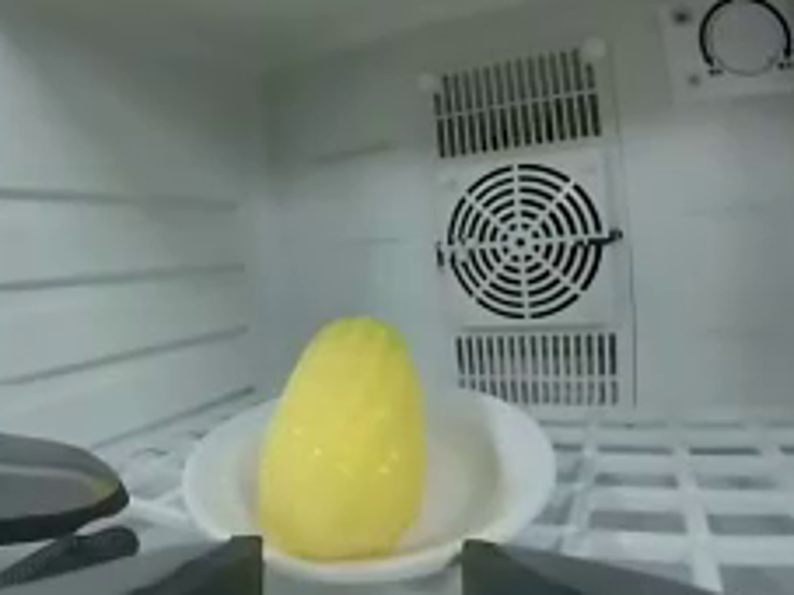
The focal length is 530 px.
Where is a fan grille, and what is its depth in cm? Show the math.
Position in the image: (529, 236)
Opposite edges: (471, 186), (580, 295)
Size in the image = √((580 − 471)² + (295 − 186)²) = 154 px
Actual size ≈ 8.1 cm
Depth = focal length × actual size ÷ size in the image = 530 × 8.1 ÷ 154 = 27.9 cm
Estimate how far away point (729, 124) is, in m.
0.218
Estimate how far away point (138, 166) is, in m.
0.264
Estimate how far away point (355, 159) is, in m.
0.312
